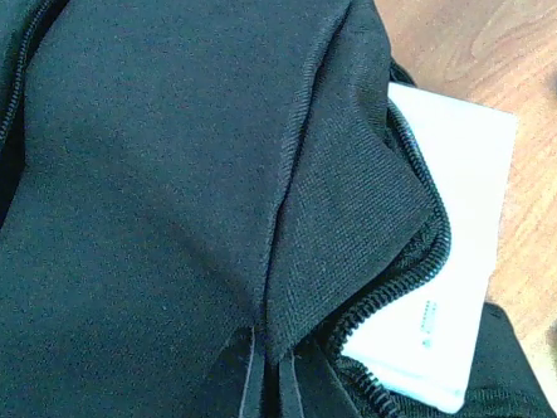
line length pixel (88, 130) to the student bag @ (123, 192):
2.7 cm
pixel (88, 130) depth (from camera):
16.1 cm
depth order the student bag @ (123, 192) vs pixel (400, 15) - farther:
pixel (400, 15)
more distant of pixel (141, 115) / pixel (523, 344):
pixel (523, 344)
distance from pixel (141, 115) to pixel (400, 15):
24.7 cm
